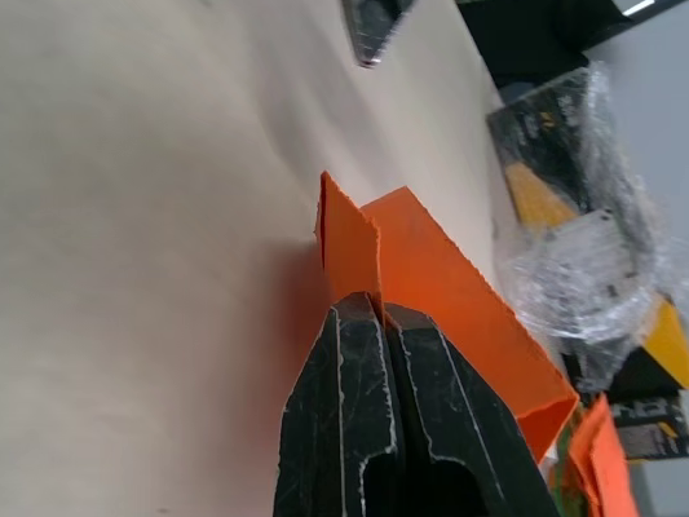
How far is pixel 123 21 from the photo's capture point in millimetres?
146

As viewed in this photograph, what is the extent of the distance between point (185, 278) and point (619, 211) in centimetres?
46.3

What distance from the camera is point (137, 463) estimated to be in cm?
11.1

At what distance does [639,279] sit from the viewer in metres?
0.483

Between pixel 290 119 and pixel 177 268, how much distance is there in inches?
3.67

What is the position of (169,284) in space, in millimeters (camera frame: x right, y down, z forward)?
(-46, 7, 133)

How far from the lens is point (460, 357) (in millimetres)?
74

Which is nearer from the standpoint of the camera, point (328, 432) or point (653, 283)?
point (328, 432)

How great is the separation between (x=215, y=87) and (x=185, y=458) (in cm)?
11.9

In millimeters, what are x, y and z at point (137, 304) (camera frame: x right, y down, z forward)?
(-51, 11, 123)

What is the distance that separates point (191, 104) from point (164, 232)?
1.91 inches

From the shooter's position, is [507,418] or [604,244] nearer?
[507,418]

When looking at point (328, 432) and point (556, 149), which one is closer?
point (328, 432)

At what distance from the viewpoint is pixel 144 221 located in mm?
132

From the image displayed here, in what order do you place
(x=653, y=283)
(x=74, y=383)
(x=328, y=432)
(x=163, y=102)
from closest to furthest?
(x=328, y=432)
(x=74, y=383)
(x=163, y=102)
(x=653, y=283)

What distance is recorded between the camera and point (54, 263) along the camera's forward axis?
109 millimetres

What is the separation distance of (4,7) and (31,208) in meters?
0.050

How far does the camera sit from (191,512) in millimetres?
119

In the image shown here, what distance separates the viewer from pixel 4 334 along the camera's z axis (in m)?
0.097

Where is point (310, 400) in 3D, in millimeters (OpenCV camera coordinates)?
(-4, 19, 67)

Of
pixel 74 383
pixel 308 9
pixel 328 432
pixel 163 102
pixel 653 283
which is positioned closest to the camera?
pixel 328 432

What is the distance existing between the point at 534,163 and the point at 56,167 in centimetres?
49.5

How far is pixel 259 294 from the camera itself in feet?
0.531
